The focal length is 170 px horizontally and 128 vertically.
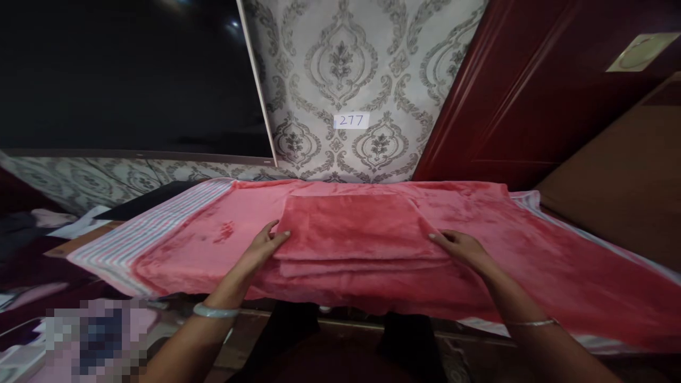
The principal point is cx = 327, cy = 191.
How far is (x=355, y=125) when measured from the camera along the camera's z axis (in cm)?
63.9

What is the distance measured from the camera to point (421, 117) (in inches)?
23.78

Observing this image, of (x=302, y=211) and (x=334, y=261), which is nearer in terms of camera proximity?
(x=334, y=261)

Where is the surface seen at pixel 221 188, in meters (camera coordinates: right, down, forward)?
(-0.463, -0.017, 0.744)

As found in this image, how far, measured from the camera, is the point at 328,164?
2.527 feet

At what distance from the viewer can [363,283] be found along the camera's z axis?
14.31 inches

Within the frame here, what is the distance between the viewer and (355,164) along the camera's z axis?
76.2 cm

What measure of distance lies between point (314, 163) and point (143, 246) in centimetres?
65.4

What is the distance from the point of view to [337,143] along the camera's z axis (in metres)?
0.701

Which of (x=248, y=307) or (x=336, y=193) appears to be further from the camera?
(x=248, y=307)

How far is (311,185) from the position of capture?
74.9 centimetres

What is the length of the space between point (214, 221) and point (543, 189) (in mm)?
1257

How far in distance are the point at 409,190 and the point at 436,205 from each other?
0.127 meters

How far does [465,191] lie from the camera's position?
2.337ft

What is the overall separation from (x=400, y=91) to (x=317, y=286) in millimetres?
758

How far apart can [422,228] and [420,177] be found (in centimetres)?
42.8

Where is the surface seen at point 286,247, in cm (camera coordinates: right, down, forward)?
(-9.2, 16.2, 37.7)

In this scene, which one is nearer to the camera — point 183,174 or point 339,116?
point 339,116

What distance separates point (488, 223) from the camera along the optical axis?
1.787 ft

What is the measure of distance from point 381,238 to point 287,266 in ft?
0.733

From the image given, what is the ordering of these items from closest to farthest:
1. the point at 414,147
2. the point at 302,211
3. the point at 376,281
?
the point at 376,281, the point at 302,211, the point at 414,147

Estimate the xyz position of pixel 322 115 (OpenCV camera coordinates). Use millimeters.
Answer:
(-19, -368, 625)

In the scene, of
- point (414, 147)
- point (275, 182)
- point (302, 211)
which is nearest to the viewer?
point (302, 211)
